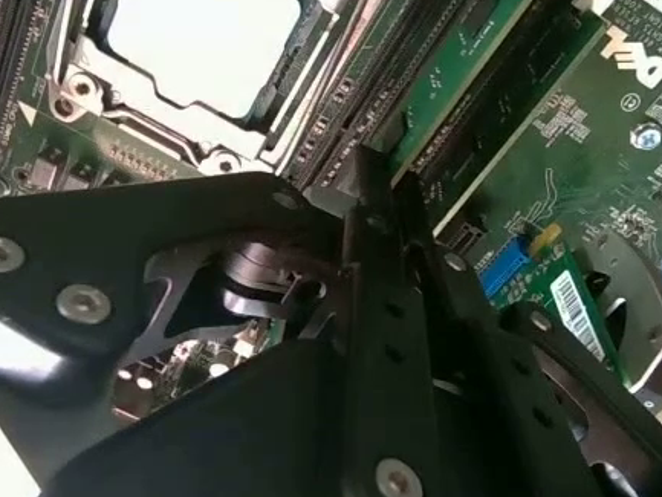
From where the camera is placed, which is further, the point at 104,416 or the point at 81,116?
the point at 81,116

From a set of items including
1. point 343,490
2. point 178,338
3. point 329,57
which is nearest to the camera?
point 343,490

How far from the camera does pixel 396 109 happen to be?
0.17m

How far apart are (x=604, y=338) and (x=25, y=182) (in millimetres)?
179

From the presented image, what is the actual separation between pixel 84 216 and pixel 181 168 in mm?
104

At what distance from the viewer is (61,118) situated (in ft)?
0.60

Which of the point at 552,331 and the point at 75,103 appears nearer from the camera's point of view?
the point at 552,331

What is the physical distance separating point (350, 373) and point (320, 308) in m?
0.03

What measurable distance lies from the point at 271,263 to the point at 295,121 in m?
0.07

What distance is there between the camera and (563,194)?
18.1 cm

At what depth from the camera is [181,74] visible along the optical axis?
16.5 cm

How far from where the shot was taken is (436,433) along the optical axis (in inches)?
2.95

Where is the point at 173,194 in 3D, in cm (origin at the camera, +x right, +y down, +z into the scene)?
(-2.7, -0.9, 10.3)

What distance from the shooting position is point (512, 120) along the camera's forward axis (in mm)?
143

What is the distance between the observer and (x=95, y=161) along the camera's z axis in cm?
19.1

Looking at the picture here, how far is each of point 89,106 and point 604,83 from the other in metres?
0.15

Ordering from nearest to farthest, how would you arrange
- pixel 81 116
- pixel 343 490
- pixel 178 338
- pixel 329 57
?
pixel 343 490 → pixel 178 338 → pixel 329 57 → pixel 81 116

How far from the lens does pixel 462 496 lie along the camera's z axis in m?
0.08

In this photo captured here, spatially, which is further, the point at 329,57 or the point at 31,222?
the point at 329,57

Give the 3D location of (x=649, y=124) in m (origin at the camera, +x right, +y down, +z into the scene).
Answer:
(0.088, -0.034, 0.165)

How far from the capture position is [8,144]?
0.626 feet

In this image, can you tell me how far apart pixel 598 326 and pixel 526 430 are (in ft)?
0.23

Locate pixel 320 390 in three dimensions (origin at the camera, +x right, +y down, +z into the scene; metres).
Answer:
(-0.001, 0.019, 0.082)
